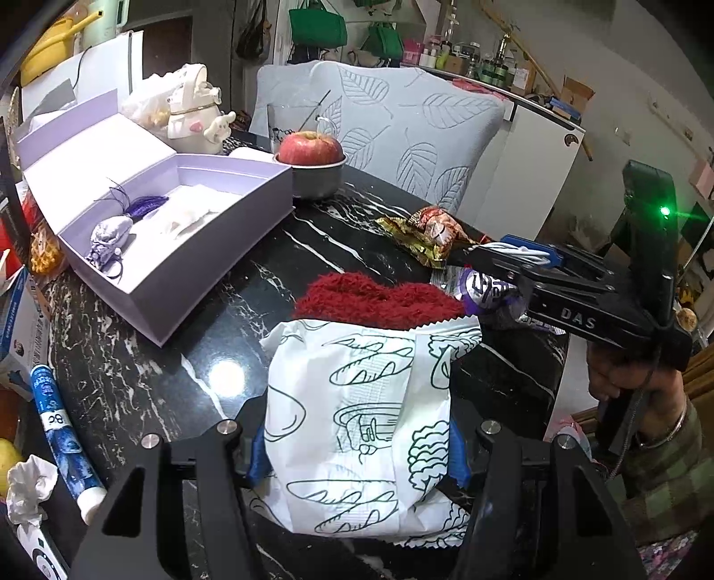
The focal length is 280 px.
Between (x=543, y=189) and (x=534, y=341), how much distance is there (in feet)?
4.666

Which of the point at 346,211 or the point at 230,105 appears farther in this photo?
the point at 230,105

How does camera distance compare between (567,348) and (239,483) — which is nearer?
(239,483)

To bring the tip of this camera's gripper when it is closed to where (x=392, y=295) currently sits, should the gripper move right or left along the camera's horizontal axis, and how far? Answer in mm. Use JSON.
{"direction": "right", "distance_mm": 22}

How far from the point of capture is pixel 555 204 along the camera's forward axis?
1.854 metres

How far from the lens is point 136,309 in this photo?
0.142 metres

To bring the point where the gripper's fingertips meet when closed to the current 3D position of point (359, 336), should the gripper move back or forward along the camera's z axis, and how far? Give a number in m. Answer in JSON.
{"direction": "back", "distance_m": 0.044}

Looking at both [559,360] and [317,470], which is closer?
[317,470]

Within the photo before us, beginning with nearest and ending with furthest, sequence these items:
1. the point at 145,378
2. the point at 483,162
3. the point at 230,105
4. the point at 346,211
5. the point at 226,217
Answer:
the point at 145,378, the point at 226,217, the point at 346,211, the point at 483,162, the point at 230,105

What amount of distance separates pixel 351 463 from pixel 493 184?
5.395 ft

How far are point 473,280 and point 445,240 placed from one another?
0.047 m

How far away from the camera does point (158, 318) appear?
163 mm

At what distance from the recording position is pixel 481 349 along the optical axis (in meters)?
0.210

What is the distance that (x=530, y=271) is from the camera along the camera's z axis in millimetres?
139

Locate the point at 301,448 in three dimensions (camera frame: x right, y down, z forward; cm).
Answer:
(-1.5, 4.1, 6.9)

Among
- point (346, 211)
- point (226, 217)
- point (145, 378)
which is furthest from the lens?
point (346, 211)

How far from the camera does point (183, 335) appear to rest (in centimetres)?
18.3

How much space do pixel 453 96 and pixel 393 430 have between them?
22.37 inches

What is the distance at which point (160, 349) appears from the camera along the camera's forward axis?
17.1cm

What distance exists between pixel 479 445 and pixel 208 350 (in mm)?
183

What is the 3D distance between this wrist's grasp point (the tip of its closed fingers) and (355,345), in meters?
0.052

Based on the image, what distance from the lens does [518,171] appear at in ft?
3.890

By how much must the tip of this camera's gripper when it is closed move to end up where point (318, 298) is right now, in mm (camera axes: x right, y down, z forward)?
(-20, -37, 18)

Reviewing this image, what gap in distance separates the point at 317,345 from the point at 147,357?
17.1cm

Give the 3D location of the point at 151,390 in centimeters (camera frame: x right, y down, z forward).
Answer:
(-14.6, 6.3, 14.8)

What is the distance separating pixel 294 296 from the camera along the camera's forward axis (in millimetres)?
223

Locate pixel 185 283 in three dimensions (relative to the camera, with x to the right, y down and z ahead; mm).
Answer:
(-132, -14, 184)
